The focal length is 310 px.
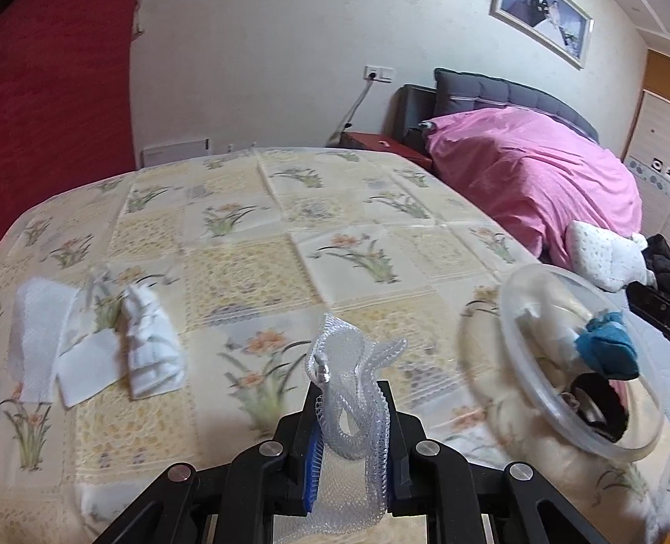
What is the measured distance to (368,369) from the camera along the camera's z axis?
114 mm

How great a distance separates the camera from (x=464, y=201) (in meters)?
0.46

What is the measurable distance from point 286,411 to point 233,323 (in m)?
0.08

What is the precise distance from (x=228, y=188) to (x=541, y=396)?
15.62 inches

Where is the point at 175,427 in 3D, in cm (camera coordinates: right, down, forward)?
(-9.4, 8.6, 14.4)

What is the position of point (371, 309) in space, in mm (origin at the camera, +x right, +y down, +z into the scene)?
(29, 29, 239)

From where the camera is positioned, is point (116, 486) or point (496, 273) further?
point (496, 273)

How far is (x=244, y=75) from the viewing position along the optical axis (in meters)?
1.35

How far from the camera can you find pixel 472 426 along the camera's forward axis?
0.17 m

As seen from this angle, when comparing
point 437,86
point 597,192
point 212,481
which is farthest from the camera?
point 437,86

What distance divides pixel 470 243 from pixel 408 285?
13.6 cm

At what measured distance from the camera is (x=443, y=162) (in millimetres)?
1326

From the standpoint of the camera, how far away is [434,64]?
149.7 centimetres

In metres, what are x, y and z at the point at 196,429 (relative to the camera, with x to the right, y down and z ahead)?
(-0.081, 0.087, 0.146)

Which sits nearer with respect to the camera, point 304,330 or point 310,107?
point 304,330

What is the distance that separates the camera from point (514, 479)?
0.171 feet

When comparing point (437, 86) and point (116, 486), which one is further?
point (437, 86)

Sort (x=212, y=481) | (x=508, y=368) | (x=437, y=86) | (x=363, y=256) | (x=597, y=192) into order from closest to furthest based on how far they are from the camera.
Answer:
(x=212, y=481)
(x=508, y=368)
(x=363, y=256)
(x=597, y=192)
(x=437, y=86)

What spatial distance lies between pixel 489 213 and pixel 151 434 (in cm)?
116.1

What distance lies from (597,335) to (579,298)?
0.467ft

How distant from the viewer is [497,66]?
151.7 centimetres

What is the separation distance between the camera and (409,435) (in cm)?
8.0

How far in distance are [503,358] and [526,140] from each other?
1264 millimetres
